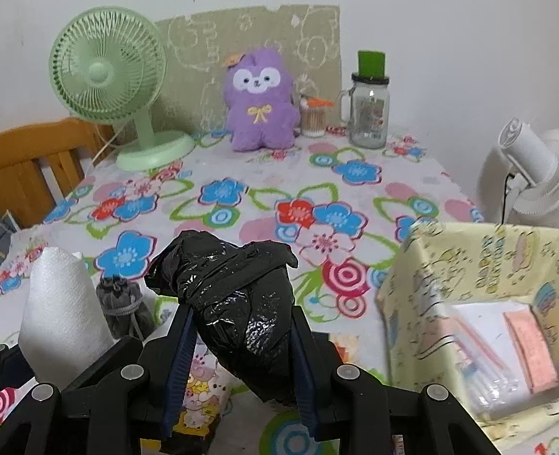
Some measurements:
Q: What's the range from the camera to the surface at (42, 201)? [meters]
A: 0.738m
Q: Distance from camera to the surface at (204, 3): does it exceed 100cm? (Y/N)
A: N
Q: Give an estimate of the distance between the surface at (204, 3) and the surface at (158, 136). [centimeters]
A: 31.9cm
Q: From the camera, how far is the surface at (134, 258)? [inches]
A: 13.0in
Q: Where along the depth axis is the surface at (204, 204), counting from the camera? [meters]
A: 0.419m
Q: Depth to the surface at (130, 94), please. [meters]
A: 0.418m
